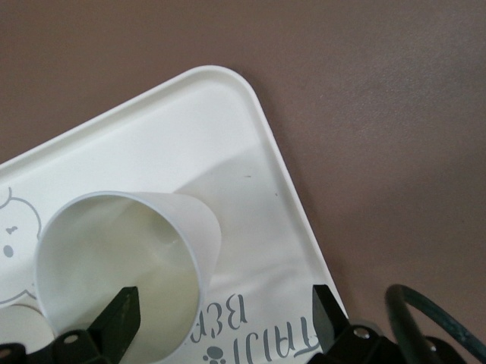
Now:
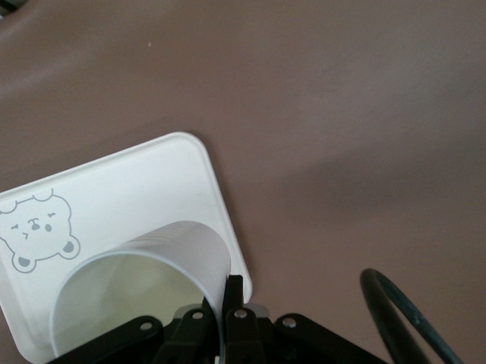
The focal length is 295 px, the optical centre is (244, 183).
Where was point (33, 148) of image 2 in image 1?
out of view
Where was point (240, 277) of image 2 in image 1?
on the gripper
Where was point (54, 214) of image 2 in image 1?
[15, 228]
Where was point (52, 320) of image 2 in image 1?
moved
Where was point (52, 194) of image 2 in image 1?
[11, 197]
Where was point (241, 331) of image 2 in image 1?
on the gripper
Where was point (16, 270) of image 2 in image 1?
out of view
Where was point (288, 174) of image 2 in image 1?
[410, 126]
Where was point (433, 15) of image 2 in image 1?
out of view
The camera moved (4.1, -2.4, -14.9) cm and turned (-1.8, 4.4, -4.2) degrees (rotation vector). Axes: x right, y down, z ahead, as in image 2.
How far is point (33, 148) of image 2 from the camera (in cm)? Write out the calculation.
Match in image 1: out of view, so can't triangulate
Estimated depth ~ 35.2 cm
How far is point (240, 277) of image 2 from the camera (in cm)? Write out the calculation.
Match in image 1: it moves with the camera, so can't triangulate
Estimated depth ~ 15.6 cm
